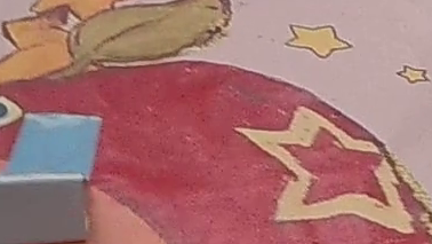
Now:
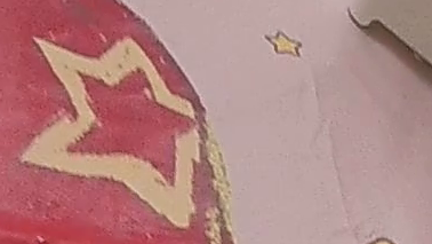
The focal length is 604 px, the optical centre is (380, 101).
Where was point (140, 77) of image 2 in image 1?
[325, 133]
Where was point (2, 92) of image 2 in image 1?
[234, 175]
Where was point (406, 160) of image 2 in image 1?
out of view
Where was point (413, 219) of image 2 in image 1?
out of view
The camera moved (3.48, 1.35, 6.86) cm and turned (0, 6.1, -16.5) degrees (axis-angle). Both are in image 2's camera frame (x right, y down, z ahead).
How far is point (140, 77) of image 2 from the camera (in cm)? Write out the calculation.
Same point in image 1: (325, 133)
Lens distortion: too large to triangulate
Estimated depth ≈ 24.2 cm
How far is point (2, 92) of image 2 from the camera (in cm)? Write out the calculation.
Same point in image 1: (234, 175)
Lens distortion: too large to triangulate
Estimated depth ≈ 20.0 cm
